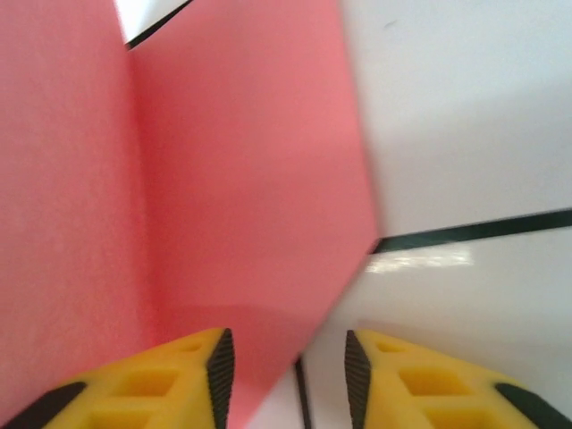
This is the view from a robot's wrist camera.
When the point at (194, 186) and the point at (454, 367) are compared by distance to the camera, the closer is the point at (454, 367).
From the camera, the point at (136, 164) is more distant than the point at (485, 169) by 54 mm.
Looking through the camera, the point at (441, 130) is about 88 mm away.
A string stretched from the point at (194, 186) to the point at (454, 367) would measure 98 mm.
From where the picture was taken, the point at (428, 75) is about 89 mm away.
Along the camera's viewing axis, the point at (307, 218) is 106 mm out.
